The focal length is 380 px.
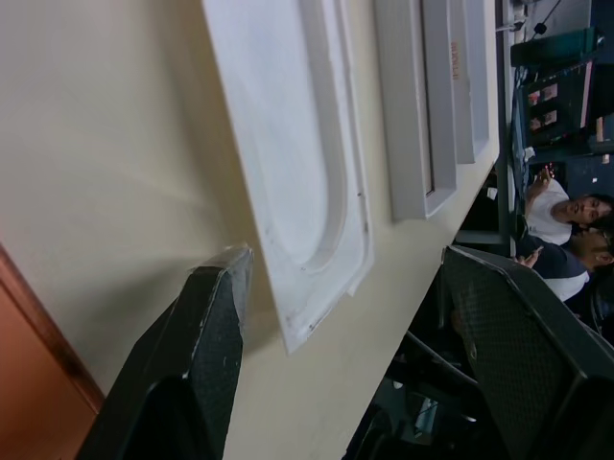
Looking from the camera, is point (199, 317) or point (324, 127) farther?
point (324, 127)

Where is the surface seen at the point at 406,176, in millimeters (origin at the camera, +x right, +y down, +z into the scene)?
(61, -34, 232)

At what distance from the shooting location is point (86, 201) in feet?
0.278

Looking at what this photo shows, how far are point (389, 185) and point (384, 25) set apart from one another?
92 mm

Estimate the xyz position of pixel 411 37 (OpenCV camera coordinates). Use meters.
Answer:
(0.059, -0.110, 0.213)

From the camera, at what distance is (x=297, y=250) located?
0.147 m

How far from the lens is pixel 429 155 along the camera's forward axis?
0.270m

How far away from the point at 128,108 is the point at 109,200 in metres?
0.023

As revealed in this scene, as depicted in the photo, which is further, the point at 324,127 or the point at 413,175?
the point at 413,175

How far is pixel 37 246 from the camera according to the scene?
0.076 m

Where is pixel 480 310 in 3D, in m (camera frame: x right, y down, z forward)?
(0.038, 0.017, 0.083)

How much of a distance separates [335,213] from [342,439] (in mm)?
117

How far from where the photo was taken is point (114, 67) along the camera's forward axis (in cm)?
8.8

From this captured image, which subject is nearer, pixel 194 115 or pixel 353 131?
pixel 194 115

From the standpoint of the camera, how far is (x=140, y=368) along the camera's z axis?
6.0 cm

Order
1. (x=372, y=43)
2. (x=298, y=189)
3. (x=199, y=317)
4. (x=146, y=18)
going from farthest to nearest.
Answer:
(x=372, y=43)
(x=298, y=189)
(x=146, y=18)
(x=199, y=317)

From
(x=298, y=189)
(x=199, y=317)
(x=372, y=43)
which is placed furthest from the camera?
(x=372, y=43)

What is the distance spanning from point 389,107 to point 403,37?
0.038m

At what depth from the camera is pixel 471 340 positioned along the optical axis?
88 millimetres

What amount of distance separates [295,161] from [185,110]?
0.171ft

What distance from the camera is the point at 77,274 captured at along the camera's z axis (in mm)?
83

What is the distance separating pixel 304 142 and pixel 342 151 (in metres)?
0.025

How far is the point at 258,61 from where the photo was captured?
4.83 inches
